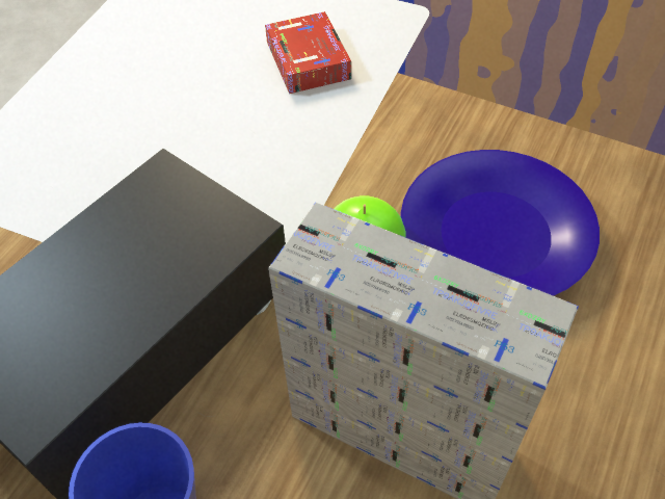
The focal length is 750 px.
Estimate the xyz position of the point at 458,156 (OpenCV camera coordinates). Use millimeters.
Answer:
(124, -91, 730)

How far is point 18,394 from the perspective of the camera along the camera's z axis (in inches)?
20.55

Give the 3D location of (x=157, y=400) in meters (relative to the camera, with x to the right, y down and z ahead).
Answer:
(-0.138, 0.119, 0.589)

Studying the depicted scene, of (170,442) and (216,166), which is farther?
(216,166)

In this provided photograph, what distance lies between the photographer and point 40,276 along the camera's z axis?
582 millimetres

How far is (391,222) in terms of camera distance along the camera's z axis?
63.3cm

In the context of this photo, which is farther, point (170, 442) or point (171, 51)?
point (171, 51)

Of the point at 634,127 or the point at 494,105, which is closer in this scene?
the point at 494,105

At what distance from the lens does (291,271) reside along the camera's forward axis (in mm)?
427

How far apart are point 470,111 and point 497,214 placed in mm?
146

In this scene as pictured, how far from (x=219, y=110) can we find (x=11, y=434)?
0.421 metres

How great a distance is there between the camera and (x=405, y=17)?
899mm

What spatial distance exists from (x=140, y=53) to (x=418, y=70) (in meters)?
0.566

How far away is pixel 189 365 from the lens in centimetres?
60.2

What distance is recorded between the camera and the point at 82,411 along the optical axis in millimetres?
513

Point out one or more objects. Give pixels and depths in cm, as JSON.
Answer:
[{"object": "plate", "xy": [505, 217], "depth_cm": 70.7}, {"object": "box", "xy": [413, 350], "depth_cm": 41.9}]

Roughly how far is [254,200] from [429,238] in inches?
6.96

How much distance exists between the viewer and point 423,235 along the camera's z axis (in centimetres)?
68.5
